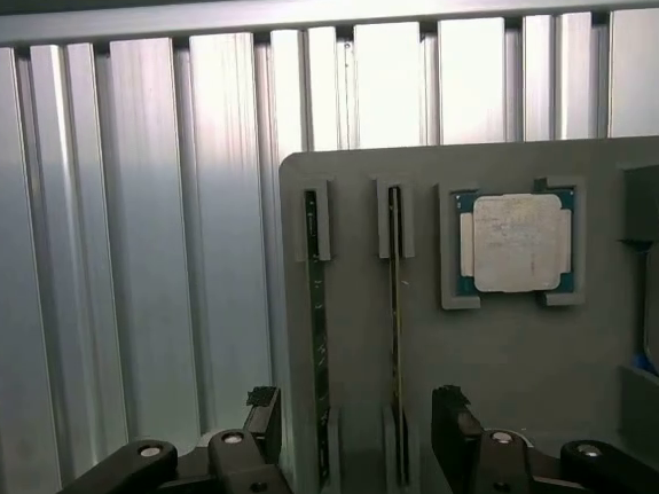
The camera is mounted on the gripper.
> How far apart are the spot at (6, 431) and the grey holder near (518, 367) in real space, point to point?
269mm.
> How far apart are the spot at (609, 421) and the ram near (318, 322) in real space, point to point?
151mm.
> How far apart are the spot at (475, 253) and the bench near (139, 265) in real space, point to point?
163mm.
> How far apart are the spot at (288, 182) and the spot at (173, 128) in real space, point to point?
64mm.
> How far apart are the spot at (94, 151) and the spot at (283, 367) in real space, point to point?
144mm.
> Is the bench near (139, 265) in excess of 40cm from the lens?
No.
